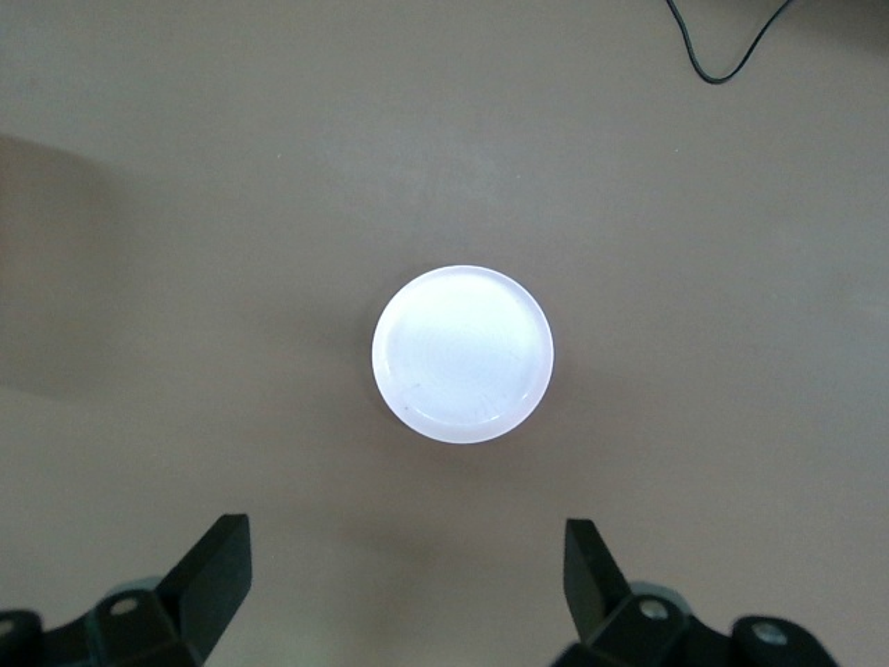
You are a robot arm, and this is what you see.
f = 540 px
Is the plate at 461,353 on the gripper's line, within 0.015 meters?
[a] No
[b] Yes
a
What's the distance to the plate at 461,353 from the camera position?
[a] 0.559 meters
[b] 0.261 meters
a
